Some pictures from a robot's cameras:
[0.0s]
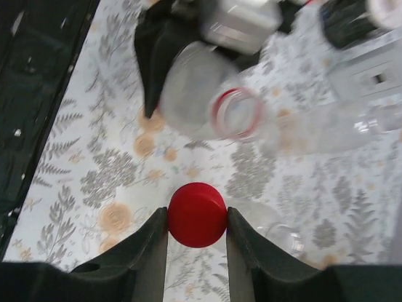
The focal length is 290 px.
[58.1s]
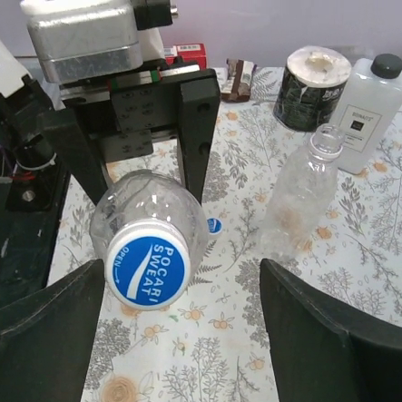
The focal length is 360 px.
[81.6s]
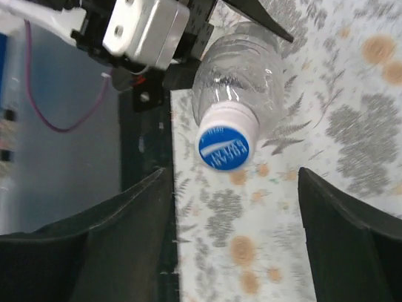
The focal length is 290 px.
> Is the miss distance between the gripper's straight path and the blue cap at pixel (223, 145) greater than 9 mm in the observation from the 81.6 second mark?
yes
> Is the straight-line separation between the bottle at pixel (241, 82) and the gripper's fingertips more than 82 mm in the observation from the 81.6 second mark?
no
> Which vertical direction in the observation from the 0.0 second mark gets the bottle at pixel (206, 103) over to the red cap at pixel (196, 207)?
down
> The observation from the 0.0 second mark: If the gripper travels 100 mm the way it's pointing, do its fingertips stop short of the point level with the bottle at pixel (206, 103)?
no
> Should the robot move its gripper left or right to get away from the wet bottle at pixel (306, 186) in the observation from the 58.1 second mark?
left
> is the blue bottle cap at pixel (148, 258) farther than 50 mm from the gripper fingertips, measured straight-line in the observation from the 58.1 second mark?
no
